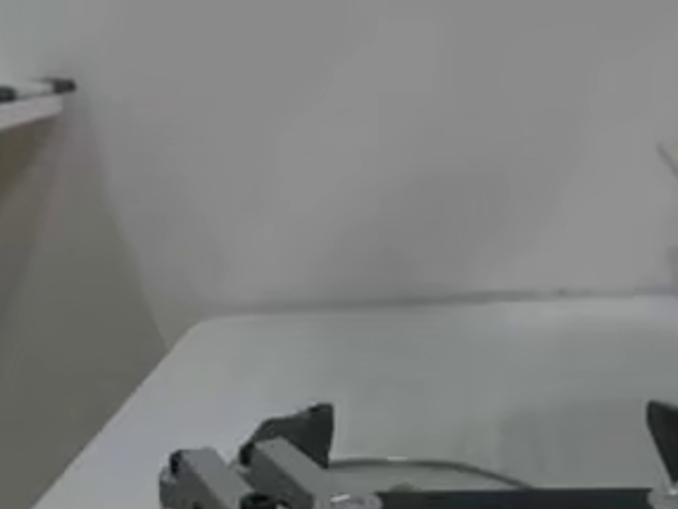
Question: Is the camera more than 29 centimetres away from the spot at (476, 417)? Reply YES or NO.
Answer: YES.

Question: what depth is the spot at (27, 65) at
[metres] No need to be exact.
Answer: Close to 0.70 metres.

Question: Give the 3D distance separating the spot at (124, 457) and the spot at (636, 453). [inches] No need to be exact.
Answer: Close to 12 inches.

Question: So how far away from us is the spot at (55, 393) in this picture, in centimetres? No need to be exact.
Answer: Its depth is about 80 centimetres.

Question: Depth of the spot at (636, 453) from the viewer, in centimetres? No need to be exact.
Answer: The spot at (636, 453) sits about 44 centimetres away.

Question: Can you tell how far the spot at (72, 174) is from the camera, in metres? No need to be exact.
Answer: 0.73 metres.

